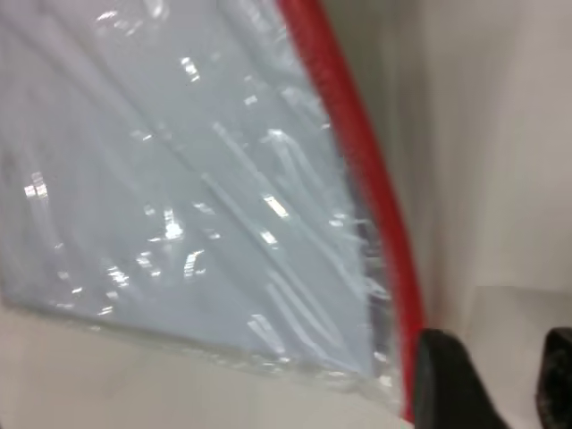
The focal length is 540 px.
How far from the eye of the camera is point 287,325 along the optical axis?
0.182 metres

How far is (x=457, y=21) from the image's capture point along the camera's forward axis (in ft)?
0.473

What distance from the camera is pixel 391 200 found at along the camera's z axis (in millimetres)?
148

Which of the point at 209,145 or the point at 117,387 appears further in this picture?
the point at 117,387

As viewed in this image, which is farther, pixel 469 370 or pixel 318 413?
pixel 318 413

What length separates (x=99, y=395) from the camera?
26.1cm

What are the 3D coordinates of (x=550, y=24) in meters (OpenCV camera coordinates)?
(0.065, -0.047, 0.132)

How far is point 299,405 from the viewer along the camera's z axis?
19.3 centimetres

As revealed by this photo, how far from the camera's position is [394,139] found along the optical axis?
0.520 ft

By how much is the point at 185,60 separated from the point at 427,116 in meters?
0.082

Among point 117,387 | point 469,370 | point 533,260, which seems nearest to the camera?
point 469,370

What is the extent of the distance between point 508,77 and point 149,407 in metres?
0.194

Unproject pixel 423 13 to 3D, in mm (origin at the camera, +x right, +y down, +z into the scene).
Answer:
(39, -56, 149)

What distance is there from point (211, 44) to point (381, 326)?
104 millimetres

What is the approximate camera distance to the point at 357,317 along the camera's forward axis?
6.64 inches

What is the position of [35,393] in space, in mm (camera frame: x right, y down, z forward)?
(-131, 93, 293)

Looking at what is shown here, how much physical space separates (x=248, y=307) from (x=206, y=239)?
0.029 metres

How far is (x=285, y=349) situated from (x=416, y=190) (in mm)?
72

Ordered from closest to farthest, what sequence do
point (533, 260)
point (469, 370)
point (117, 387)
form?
point (469, 370) → point (533, 260) → point (117, 387)

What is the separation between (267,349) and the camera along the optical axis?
194mm

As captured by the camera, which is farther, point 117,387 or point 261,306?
point 117,387

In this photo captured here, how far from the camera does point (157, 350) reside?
0.233 m
